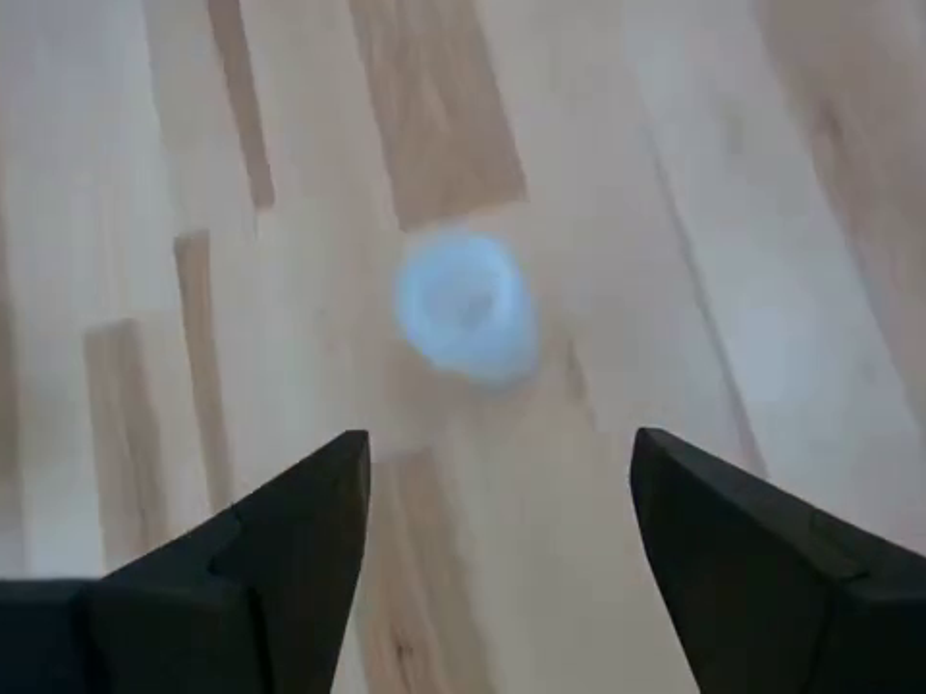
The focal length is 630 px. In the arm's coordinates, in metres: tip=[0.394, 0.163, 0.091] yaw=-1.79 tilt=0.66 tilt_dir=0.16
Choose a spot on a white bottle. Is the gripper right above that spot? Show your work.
White bottle: at (465, 315)
Where the gripper would land: (562, 480)
Offset right in the picture ~ -0.014 m
Offset up in the picture ~ 0.036 m
Picture right, in the arm's axes = (cos(yaw), sin(yaw)) = (cos(-1.79), sin(-1.79)) = (-0.217, -0.976)
Picture up, in the arm's axes = (-sin(yaw), cos(yaw)) = (0.976, -0.217)
Move = offset right * picture right + offset up * picture up = -0.014 * (-0.217, -0.976) + 0.036 * (0.976, -0.217) = (0.038, 0.006) m
Target = tip + move = (0.394, 0.163) + (0.038, 0.006) = (0.432, 0.169) m
Distance to move = sqrt(0.038**2 + 0.006**2) = 0.038 m
Lined up (within 0.02 m)? 0.038 >= 0.02, so no
